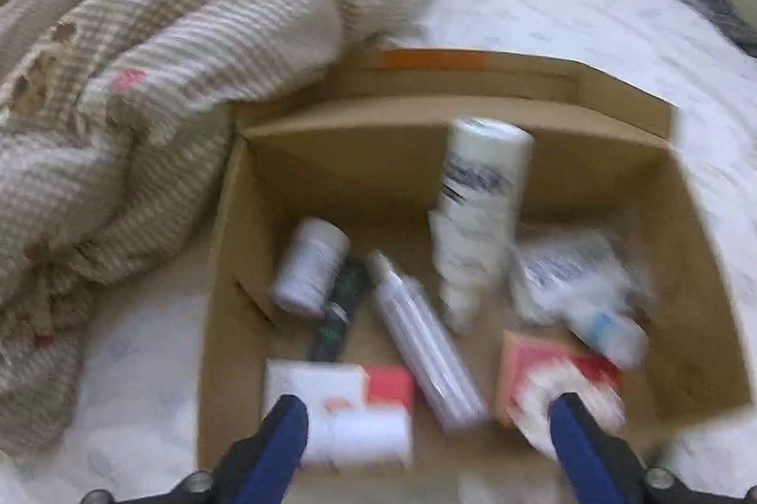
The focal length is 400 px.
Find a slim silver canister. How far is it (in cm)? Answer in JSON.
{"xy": [428, 349], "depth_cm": 23.3}
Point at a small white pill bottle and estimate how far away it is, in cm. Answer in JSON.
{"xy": [310, 265], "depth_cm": 24.4}
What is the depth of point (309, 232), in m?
0.25
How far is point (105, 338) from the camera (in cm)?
23.6
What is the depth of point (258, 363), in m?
0.22
